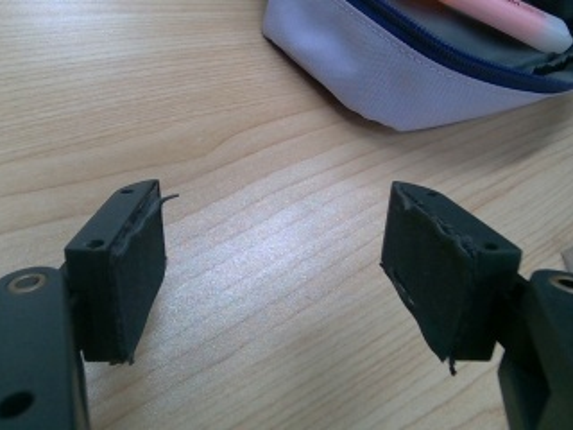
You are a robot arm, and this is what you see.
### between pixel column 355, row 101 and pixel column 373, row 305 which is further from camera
Pixel column 355, row 101, it's more distant.

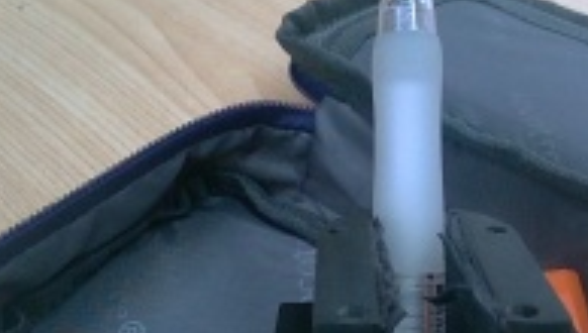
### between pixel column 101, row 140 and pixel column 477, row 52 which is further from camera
Pixel column 101, row 140, it's more distant.

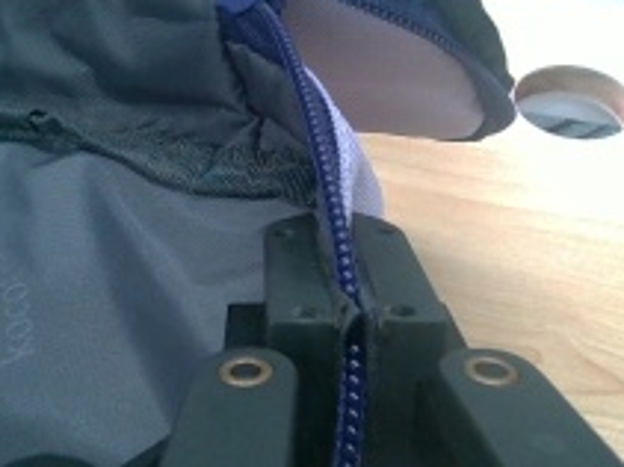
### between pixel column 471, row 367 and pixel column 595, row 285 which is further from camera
Pixel column 595, row 285, it's more distant.

